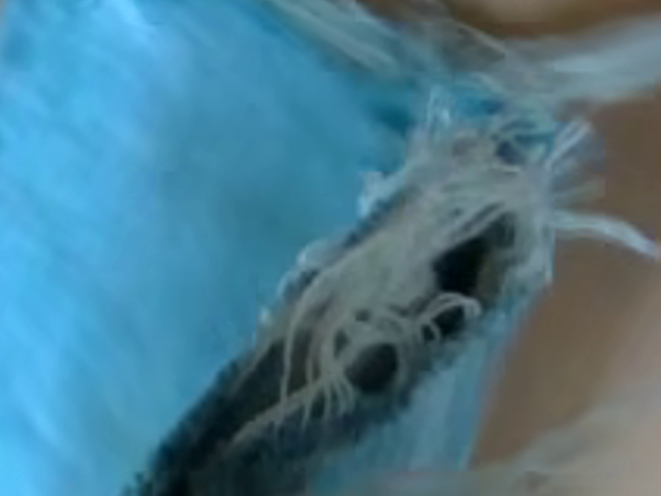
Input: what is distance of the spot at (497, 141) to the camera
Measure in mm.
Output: about 193 mm
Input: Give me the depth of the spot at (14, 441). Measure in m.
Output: about 0.301 m
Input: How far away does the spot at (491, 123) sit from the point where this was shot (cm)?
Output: about 19.2 cm
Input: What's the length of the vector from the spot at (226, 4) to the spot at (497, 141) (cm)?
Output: about 6.1 cm
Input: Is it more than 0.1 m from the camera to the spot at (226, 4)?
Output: yes
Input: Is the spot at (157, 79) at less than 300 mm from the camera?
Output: yes
